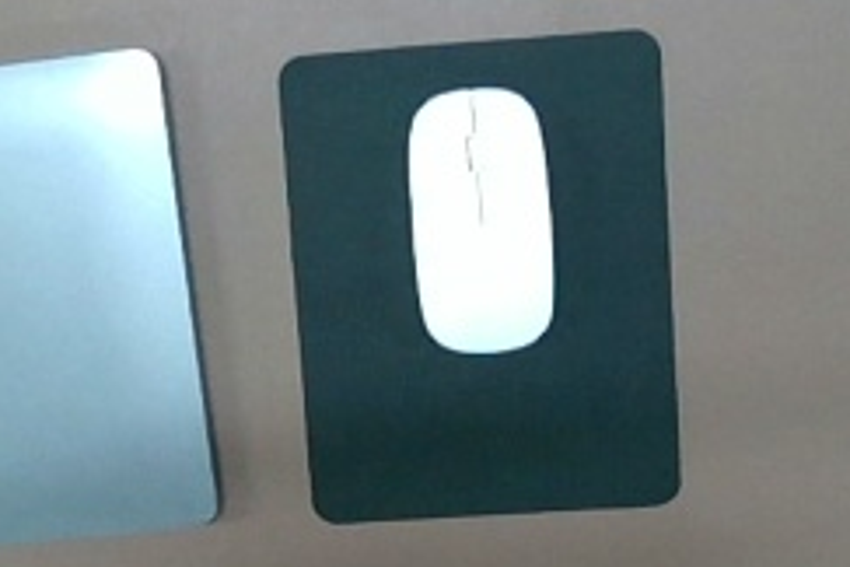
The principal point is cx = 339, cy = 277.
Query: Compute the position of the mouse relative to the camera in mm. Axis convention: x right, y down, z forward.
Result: (61, -36, 585)
